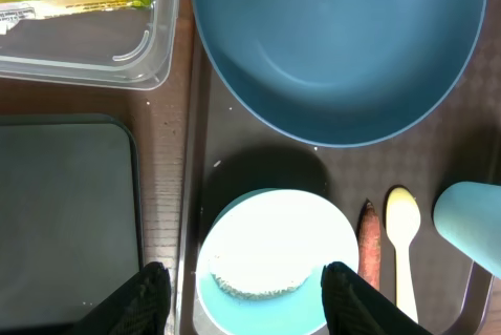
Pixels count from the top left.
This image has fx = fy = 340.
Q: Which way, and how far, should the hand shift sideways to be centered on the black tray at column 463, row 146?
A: Right 7.9 in
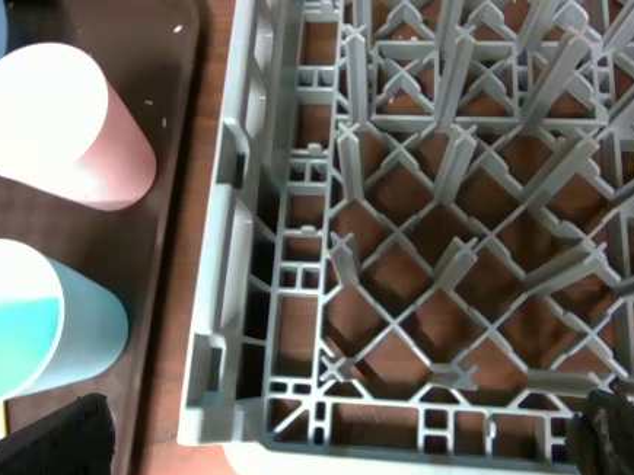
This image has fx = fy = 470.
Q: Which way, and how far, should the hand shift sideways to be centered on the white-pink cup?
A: Left 6.2 in
